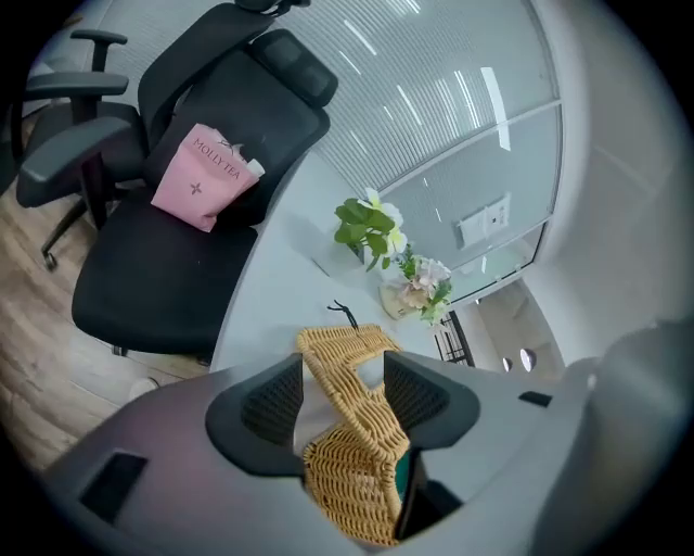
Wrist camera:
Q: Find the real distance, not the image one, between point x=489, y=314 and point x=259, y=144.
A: around 542.2 centimeters
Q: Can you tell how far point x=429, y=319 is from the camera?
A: around 36.8 centimeters
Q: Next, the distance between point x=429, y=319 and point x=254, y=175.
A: around 64.7 centimeters
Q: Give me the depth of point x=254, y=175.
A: around 42.2 centimeters
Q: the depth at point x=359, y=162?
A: around 72.6 centimeters
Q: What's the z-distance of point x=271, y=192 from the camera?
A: around 56.6 centimeters
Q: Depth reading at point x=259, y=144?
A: around 42.2 centimeters
